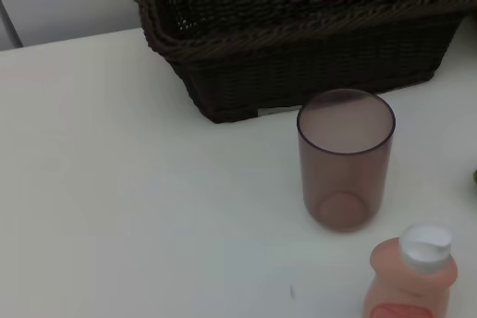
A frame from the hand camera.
Prompt: How much does the mauve cup measure along its longest side? (Unit: millimetres) Answer in a sentence.
Response: It's about 114 millimeters long.

Prompt: Is the width of the mauve cup above 30 millimeters? Return a boolean.
Response: true

Prompt: Estimate depth: the mauve cup. (Unit: millimetres) Answer in a sentence.
Response: The depth is 372 millimeters.

Prompt: What distance separates the pink bottle at pixel (412,291) from the dark brown basket at pixel (305,56)? (Unit: millimetres) Answer in a sentence.
Response: The distance is about 251 millimeters.

Prompt: Which one's nearer, the dark brown basket or the pink bottle? Answer in a sentence.
Response: The pink bottle is in front.

